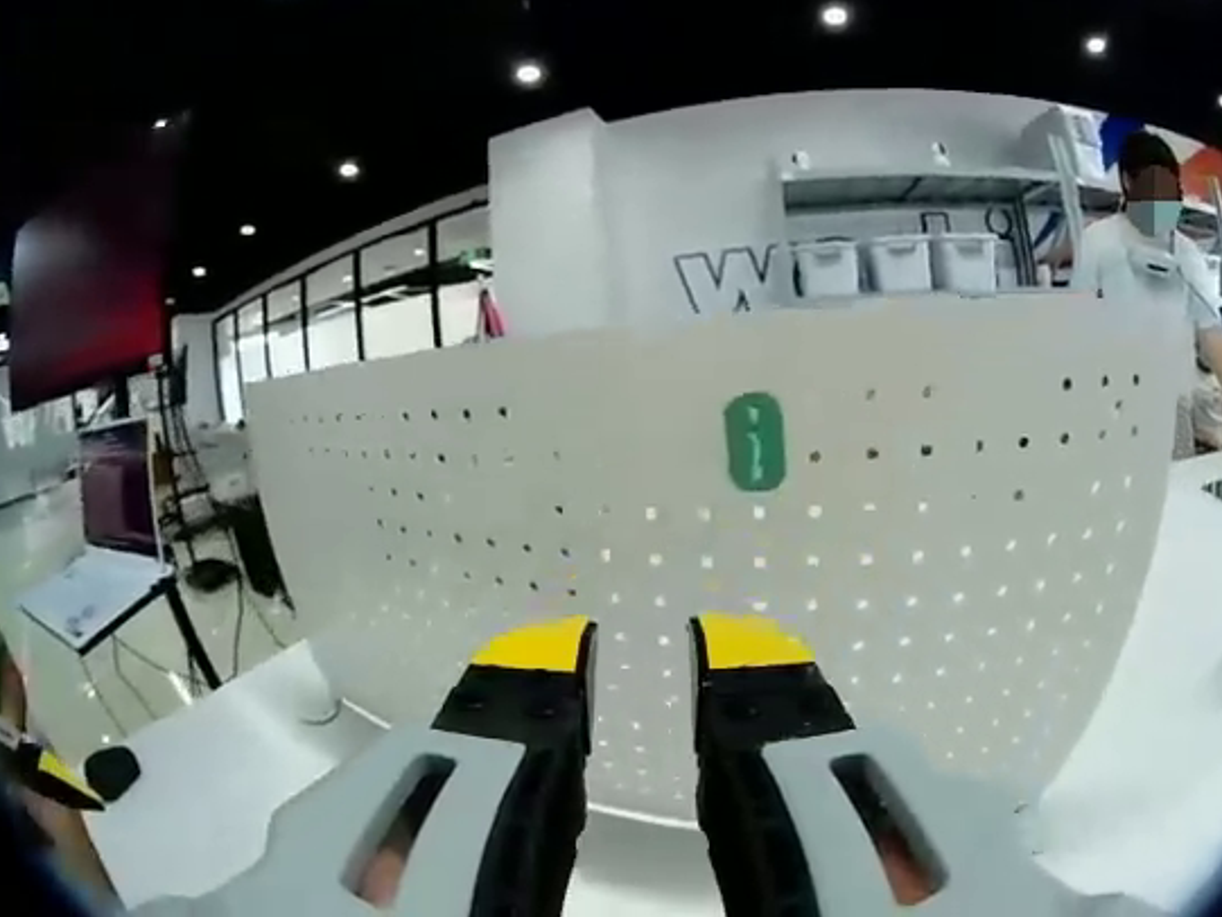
To slide the pegboard at (816, 561) away from the centre of the photo, which side of it should I push, right or left? left
Moving the pegboard at (816, 561) the greatest distance sideways to touch a side border, which border, left or right, would it touch? left
